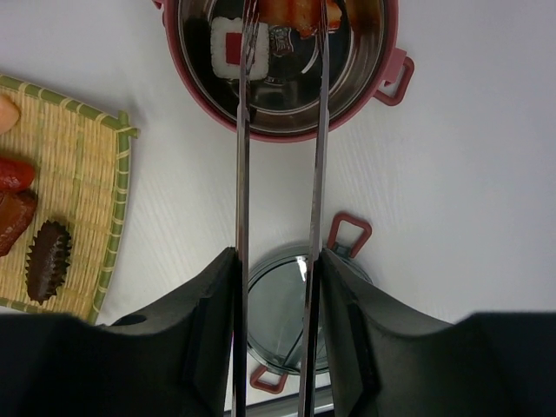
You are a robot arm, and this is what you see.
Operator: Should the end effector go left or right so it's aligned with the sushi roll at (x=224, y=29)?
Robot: left
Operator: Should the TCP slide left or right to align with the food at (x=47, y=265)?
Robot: left
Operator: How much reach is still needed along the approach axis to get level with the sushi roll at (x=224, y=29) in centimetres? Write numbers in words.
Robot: seventeen centimetres
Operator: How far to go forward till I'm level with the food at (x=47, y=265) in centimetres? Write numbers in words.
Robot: seven centimetres
